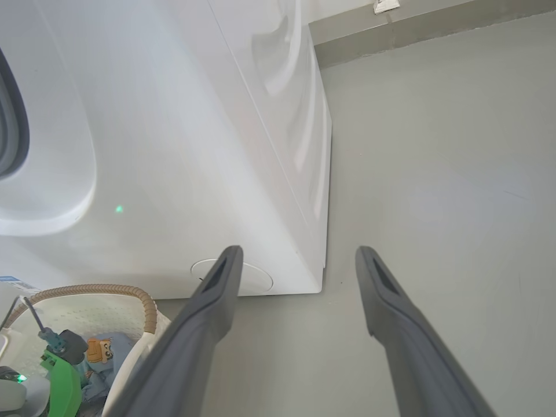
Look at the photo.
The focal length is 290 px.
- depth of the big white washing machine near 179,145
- 7.6 inches.
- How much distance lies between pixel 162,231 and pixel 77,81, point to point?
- 6.1 inches.
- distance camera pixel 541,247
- 12.6 inches.
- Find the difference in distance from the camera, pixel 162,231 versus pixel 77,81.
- 4.7 inches.
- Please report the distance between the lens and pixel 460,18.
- 27.6 inches.
